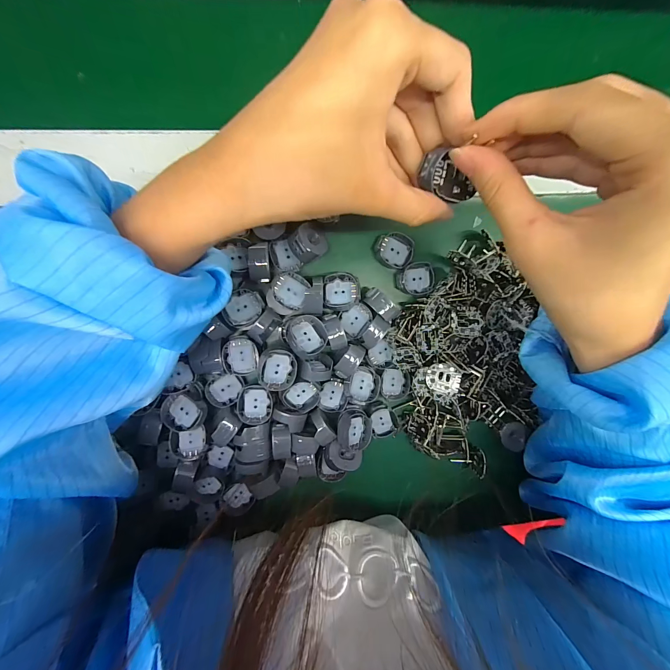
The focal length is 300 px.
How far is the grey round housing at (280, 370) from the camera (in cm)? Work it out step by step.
Opposite edges: (278, 349), (278, 391)
Real span ≈ 3.0 cm
Span in pixels = 391 - 349 = 42 px
Depth = focal length × real span / span in pixels = 300 × 3.0 / 42 = 21.4 cm
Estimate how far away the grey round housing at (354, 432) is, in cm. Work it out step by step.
Opposite edges: (354, 408), (354, 451)
Real span ≈ 3.4 cm
Span in pixels = 451 - 408 = 43 px
Depth = focal length × real span / span in pixels = 300 × 3.4 / 43 = 23.7 cm
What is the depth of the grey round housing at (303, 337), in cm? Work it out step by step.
Opposite edges: (305, 315), (305, 359)
Real span ≈ 3.1 cm
Span in pixels = 359 - 315 = 44 px
Depth = focal length × real span / span in pixels = 300 × 3.1 / 44 = 21.1 cm
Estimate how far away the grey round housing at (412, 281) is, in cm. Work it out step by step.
Opposite edges: (395, 280), (435, 280)
Real span ≈ 3.2 cm
Span in pixels = 435 - 395 = 40 px
Depth = focal length × real span / span in pixels = 300 × 3.2 / 40 = 24.0 cm
